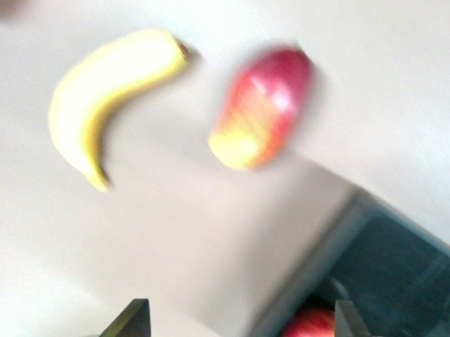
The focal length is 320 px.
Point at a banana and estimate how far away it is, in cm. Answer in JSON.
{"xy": [132, 64], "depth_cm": 29.2}
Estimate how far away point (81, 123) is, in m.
0.319
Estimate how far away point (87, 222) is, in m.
0.394
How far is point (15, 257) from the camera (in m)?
0.432
